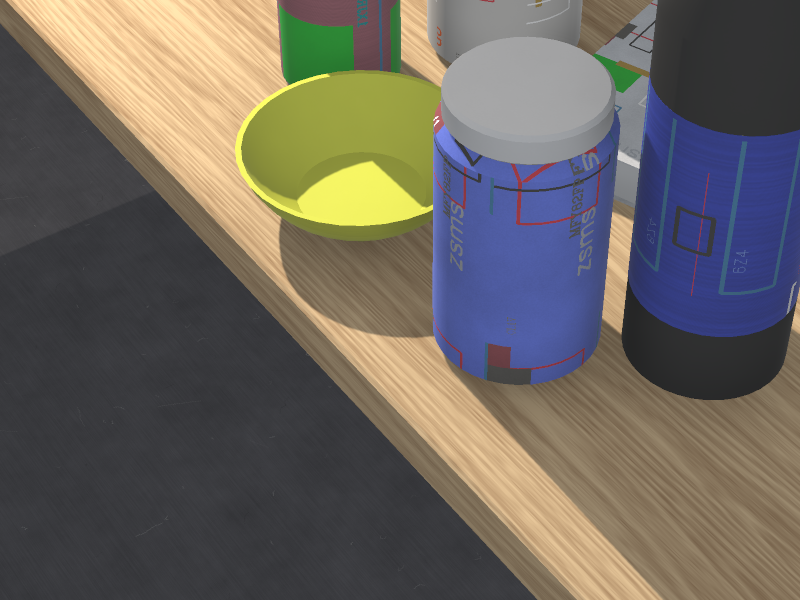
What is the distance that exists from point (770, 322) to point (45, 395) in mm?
1143

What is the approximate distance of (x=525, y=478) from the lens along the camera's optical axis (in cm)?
75.9

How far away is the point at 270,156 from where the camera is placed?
893 mm

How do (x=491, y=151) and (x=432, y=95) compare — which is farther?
(x=432, y=95)

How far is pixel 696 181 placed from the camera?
0.711 meters

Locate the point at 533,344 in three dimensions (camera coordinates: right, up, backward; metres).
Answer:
(0.059, -0.020, -0.773)

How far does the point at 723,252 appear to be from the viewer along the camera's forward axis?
73.0cm

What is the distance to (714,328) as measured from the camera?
0.760 m

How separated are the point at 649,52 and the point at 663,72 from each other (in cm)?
25.0

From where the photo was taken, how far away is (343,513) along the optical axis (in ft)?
5.461

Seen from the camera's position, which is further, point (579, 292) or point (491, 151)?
point (579, 292)

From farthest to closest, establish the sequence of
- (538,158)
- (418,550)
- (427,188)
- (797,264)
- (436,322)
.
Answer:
(418,550) → (427,188) → (436,322) → (797,264) → (538,158)

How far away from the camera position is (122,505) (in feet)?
5.493

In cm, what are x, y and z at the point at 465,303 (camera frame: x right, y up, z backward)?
(2.9, -0.2, -76.9)

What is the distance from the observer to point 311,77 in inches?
35.87

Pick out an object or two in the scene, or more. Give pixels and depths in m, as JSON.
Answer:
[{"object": "bowl", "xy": [344, 153], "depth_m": 0.915}]

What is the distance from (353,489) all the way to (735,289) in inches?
38.50

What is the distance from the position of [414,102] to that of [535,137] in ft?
0.719
